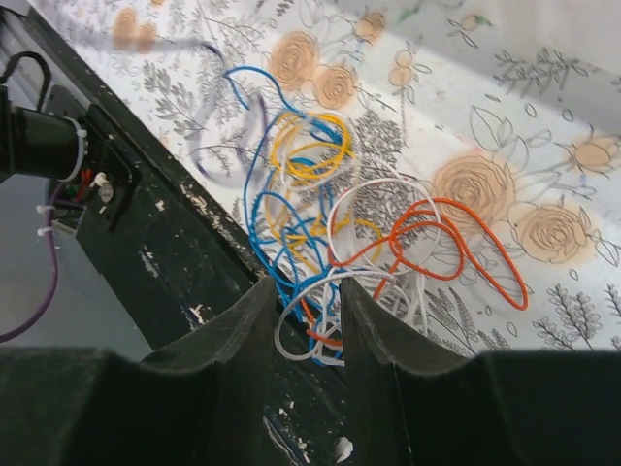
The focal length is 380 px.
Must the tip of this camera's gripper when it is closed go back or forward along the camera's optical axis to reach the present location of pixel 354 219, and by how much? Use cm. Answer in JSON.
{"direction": "forward", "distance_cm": 7.8}

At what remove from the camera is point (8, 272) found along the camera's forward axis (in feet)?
1.617

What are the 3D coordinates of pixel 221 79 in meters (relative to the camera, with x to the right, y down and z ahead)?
(-0.068, -0.121, 0.290)

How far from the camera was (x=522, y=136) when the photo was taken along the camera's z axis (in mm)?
181

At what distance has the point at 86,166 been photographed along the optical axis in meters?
0.381

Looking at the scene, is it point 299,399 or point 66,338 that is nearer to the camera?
point 299,399

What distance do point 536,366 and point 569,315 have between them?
0.553 feet

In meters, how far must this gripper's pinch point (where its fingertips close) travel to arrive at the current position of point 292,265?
0.102

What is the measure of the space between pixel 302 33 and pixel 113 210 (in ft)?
0.785

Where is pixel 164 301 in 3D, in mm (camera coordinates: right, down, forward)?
(-124, 54, 321)

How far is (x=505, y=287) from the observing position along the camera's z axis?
184 millimetres

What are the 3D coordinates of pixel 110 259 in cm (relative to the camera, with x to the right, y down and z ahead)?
(-19.5, 2.2, 36.8)

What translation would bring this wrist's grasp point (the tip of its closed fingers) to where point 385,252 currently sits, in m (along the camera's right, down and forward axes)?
(0.044, -0.010, 0.067)

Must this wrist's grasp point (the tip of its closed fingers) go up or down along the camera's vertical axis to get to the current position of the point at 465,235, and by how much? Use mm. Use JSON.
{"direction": "up", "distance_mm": 20}

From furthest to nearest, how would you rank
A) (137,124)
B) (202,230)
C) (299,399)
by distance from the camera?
1. (137,124)
2. (202,230)
3. (299,399)

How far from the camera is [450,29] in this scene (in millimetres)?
200

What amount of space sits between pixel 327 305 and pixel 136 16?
1.066ft

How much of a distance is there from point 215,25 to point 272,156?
12.5 cm

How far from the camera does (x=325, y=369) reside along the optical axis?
24.2 cm

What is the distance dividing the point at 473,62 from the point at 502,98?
0.025 m

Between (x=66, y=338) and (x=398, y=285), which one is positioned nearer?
(x=398, y=285)

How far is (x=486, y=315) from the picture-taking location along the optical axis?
0.616 feet

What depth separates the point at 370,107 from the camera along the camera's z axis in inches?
8.82

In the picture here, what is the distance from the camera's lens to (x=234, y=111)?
0.927 feet

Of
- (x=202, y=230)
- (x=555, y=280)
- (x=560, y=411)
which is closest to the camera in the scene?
(x=560, y=411)

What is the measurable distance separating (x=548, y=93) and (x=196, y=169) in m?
0.239
